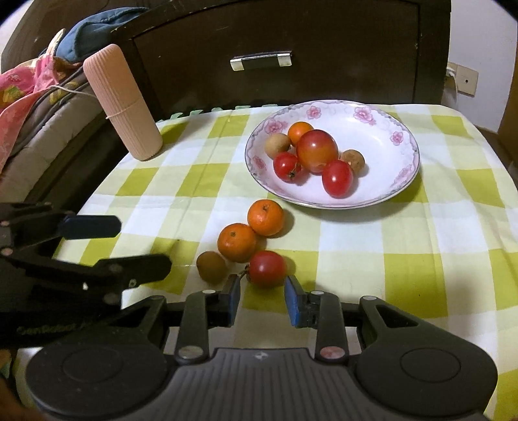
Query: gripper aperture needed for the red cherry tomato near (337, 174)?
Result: 29 mm
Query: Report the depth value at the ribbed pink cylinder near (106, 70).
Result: 212 mm
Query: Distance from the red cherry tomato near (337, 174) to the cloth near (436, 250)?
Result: 115 mm
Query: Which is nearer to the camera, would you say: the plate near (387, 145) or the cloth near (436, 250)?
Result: the cloth
